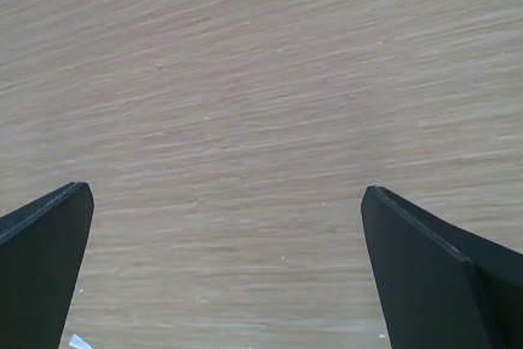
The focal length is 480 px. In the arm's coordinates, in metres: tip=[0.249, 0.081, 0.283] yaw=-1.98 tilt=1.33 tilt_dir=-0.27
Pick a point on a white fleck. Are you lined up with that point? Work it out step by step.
White fleck: pixel (75, 341)
Spot straight below the gripper: (391, 289)
Offset right in the picture ≈ -0.324 m
Offset up in the picture ≈ -0.038 m
Picture right, in the arm's axes = (cos(yaw), sin(yaw)) = (cos(-1.98), sin(-1.98)) = (-0.398, -0.917)
Picture up, in the arm's axes = (-sin(yaw), cos(yaw)) = (0.917, -0.398)
Move = offset right × picture right + offset up × picture up = -0.324 × (-0.398, -0.917) + (-0.038) × (0.917, -0.398) = (0.094, 0.312) m
Goal = tip + move = (0.249, 0.081) + (0.094, 0.312) = (0.343, 0.393) m
Distance to move = √(0.094² + 0.312²) = 0.326 m
Lined up (within 0.02 m)? 0.326 ≥ 0.02, so no
